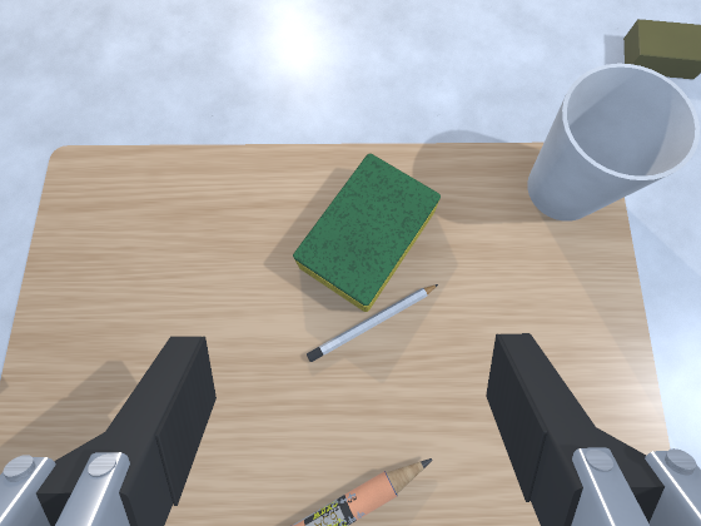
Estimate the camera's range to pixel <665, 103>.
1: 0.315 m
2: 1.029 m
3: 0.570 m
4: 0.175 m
1
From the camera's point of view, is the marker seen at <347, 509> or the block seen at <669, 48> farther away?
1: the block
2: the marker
1
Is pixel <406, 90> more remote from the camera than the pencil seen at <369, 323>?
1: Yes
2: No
1
